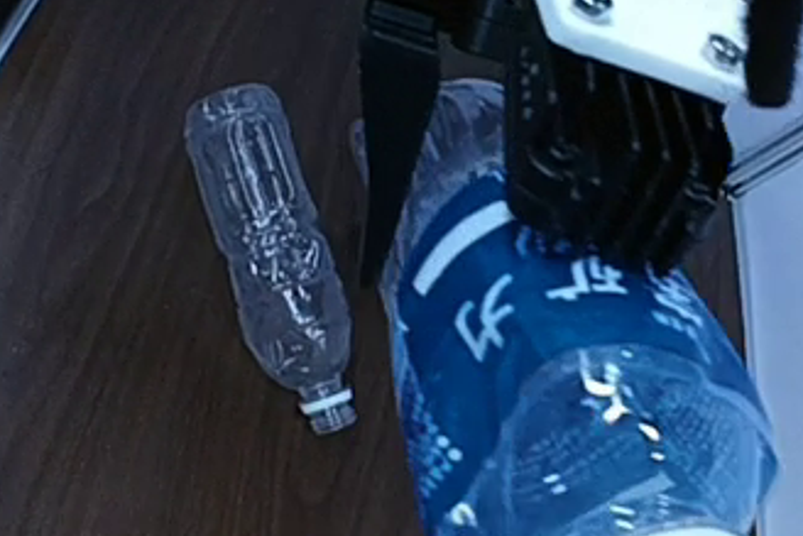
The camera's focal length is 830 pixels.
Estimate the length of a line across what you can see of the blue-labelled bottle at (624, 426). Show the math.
Real size ~ 5.7 cm
Edge pixels: (412, 466), (759, 401)
Size in the image = sqrt((759 - 412)**2 + (466 - 401)**2) = 353 px
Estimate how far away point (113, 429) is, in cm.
39.7
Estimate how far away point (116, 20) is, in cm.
50.7
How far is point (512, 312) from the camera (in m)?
0.126
